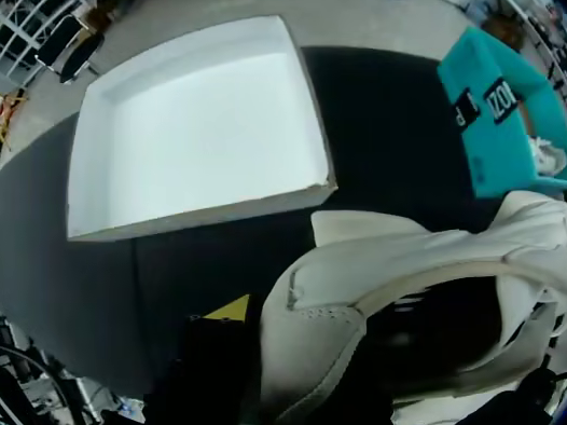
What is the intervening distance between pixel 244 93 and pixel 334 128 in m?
0.16

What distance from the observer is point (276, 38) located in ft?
0.95

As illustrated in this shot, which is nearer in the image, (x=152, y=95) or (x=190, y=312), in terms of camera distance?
(x=190, y=312)

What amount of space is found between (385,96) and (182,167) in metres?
0.36

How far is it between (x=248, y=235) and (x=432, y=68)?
507mm

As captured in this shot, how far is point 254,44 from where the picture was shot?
30.2 cm

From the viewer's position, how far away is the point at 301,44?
0.35 metres

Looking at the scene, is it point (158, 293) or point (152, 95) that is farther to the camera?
point (152, 95)

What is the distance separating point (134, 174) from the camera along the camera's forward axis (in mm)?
333

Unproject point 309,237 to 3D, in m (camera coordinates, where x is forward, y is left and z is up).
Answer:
(0.314, -0.037, -0.035)

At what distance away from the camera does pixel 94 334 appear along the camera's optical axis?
30.5 cm

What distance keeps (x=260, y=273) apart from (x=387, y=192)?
0.22 meters

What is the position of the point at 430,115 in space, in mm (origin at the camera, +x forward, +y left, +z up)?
(328, -274, 175)

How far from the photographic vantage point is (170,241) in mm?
320

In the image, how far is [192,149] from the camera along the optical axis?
33.3cm

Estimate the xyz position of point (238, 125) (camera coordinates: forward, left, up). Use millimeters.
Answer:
(334, 69, 136)

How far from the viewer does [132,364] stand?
0.30 meters

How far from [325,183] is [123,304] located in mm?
391

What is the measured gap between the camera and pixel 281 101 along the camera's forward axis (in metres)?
0.34

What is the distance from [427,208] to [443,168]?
0.273ft

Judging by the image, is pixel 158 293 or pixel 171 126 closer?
pixel 158 293
